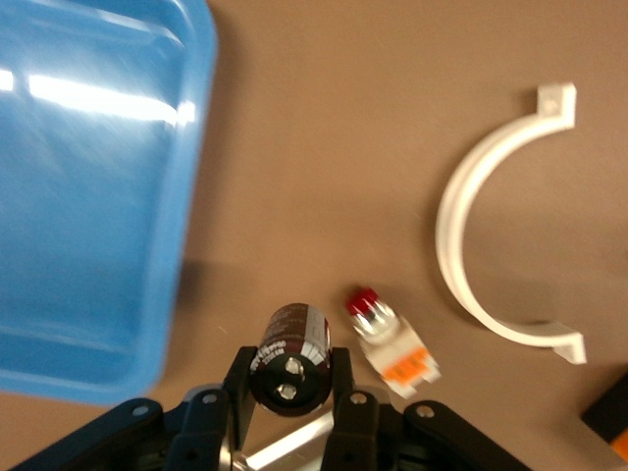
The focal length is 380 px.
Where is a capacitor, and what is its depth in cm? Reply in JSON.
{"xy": [291, 355], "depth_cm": 13.4}
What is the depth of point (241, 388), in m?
0.130
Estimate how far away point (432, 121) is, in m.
0.256
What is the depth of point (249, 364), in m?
0.145
